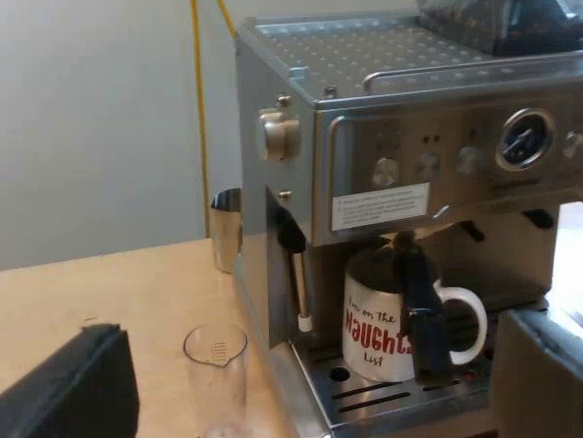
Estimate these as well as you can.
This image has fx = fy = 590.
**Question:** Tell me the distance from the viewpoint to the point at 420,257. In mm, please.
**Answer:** 435 millimetres

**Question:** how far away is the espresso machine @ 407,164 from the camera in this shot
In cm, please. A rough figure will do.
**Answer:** 39 centimetres

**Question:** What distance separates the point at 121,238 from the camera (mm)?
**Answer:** 1275 millimetres

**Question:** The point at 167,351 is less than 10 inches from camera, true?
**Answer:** No

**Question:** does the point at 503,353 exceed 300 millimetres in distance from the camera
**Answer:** No

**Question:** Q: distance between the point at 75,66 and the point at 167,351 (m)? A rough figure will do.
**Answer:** 0.67 metres

